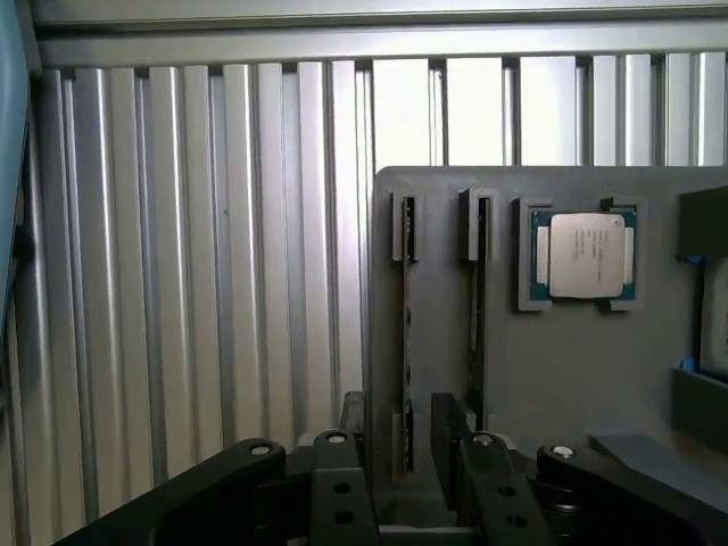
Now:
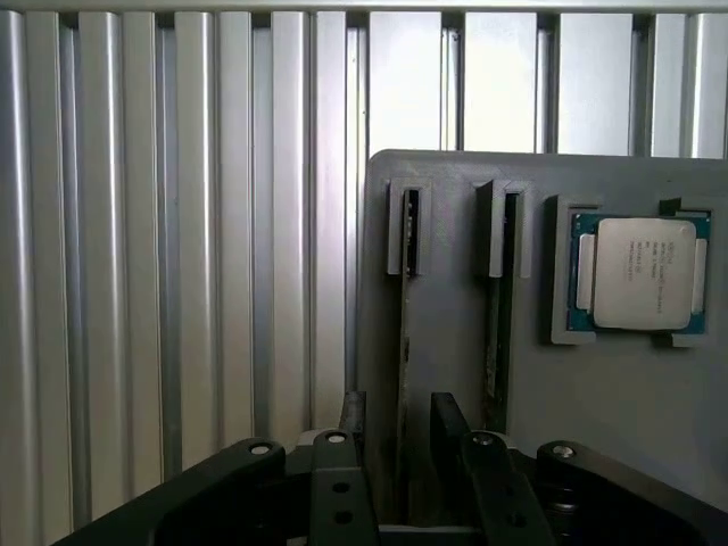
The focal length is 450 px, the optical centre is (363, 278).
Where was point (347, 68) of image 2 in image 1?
[356, 104]
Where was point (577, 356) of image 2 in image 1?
[540, 320]
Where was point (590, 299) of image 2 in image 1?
[547, 276]
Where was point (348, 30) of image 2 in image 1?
[356, 74]
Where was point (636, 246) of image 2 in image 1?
[580, 234]
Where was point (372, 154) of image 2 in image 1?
[378, 170]
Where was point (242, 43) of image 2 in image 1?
[275, 87]
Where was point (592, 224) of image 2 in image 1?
[546, 219]
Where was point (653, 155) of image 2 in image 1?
[595, 163]
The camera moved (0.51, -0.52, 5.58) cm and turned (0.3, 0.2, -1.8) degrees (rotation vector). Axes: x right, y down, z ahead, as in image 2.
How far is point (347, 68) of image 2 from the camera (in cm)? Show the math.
In image 1: (356, 104)
Lens distortion: small
Without the rotation = (356, 104) rotated by (-0.3, -0.2, 1.8) degrees = (360, 107)
Shift in y = 107 - 68 = 39 px
Pixels from centre = 107 - 278 = -171 px
Depth = (focal length · move down - pixels from centre · move ahead) / shift = (450 · (-0.52) - (-171) · 5.58) / 39 = (-234 - (-954.18)) / 39 = 720.18 / 39 = 18.5 cm
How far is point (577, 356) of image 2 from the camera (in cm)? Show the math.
In image 1: (540, 320)
Lens distortion: small
Without the rotation = (540, 320) rotated by (-0.3, -0.2, 1.8) degrees = (537, 328)
Shift in x = 537 - 577 = -40 px
Pixels from centre = 537 - 363 = 174 px
Depth = (focal length · move right - pixels from centre · move ahead) / shift = (450 · 0.51 - 174 · 5.58) / (-40) = (229.5 - 970.92) / (-40) = -741.42 / (-40) = 18.5 cm
